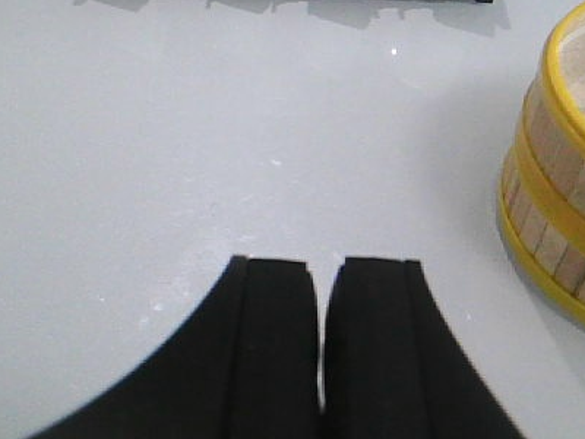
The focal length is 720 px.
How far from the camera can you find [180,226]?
1.623ft

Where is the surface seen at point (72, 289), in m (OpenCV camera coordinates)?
(-0.137, 0.042, 0.461)

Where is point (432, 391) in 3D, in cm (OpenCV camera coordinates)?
(1.7, 2.0, 8.7)

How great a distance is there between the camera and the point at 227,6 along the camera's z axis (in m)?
0.663

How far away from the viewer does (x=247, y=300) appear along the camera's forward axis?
104 millimetres

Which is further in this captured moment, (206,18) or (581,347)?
(206,18)

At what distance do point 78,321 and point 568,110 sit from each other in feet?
1.022

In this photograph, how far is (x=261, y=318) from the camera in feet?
0.331

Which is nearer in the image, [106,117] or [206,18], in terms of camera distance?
[106,117]

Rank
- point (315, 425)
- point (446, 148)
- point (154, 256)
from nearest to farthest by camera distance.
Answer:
point (315, 425)
point (154, 256)
point (446, 148)

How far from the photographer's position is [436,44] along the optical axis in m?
0.633

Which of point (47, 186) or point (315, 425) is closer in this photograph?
point (315, 425)

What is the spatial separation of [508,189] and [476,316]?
9.1 centimetres

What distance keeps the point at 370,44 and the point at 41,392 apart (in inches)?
15.35

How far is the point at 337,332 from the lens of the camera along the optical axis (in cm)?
10.2

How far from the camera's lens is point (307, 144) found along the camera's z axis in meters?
0.548

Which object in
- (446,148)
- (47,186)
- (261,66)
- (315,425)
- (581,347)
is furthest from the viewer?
(261,66)

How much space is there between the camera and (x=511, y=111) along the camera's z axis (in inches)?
22.74

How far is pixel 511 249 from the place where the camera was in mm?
481

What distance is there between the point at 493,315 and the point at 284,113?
22.9 cm

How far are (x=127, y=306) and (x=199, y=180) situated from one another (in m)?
0.110

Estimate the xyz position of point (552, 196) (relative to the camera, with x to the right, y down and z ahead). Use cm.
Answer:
(15.4, -1.3, 42.1)

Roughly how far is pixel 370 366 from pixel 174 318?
1.214 feet
